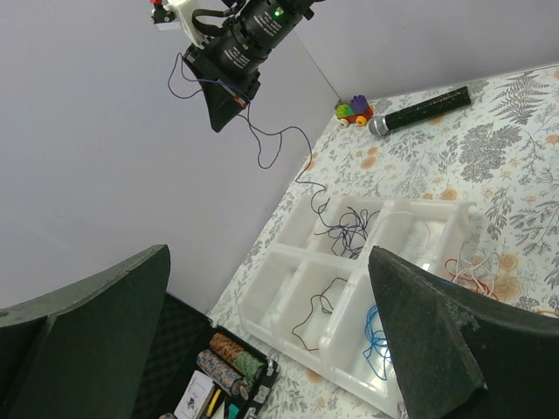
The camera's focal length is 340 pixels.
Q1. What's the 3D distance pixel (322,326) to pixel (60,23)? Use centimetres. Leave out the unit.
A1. 76.8

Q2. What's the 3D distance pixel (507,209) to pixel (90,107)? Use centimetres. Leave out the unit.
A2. 80.1

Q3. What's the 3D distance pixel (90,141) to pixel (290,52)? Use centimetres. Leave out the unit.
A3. 60.8

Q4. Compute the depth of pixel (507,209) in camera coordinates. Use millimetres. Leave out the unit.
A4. 557

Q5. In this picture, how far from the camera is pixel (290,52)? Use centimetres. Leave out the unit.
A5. 99.3

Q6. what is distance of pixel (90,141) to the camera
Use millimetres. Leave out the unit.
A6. 702

